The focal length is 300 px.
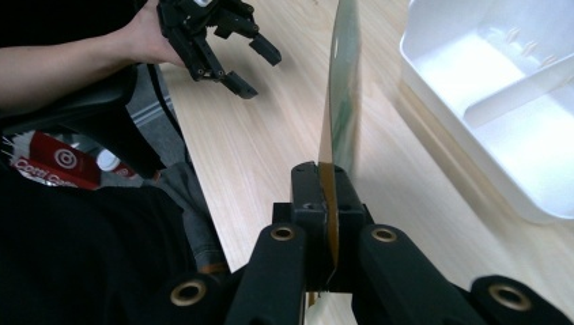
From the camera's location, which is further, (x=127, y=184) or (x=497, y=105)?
(x=127, y=184)

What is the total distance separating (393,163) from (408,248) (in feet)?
0.880

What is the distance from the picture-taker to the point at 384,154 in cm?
32.4

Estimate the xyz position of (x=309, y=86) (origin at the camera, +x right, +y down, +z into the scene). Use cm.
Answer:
(2.9, -10.0, 38.8)

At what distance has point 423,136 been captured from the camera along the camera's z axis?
321mm

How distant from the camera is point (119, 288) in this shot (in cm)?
33.7

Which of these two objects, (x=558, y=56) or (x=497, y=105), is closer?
(x=497, y=105)

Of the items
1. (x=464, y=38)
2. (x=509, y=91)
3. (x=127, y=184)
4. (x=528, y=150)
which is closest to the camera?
(x=509, y=91)

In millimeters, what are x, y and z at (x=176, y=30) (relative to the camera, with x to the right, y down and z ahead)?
(-115, -137, 305)

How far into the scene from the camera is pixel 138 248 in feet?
1.250

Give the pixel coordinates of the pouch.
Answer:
(342, 95)

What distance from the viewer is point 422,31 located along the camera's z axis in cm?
32.0

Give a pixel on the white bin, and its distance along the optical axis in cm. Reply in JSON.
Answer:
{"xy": [501, 102], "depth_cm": 27.4}

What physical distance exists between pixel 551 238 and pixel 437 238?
91 mm

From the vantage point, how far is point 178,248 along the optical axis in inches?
15.86

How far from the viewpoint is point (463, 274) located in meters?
0.262

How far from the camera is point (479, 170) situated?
0.291m

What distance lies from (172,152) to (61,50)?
36.31 inches

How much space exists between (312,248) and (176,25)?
0.304 metres
